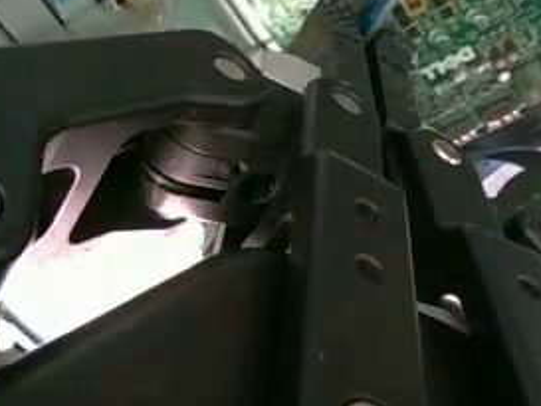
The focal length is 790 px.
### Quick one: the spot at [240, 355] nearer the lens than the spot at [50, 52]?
yes

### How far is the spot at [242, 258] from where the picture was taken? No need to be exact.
It's about 9 centimeters away.

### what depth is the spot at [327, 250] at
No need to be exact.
The spot at [327, 250] sits about 8 centimeters away.

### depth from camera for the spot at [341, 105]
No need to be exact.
12 centimeters, roughly.

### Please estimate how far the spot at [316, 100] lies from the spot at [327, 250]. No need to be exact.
roughly 4 centimeters

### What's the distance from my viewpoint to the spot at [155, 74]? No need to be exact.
Approximately 10 centimeters.

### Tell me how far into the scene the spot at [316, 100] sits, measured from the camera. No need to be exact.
12 centimeters, roughly.

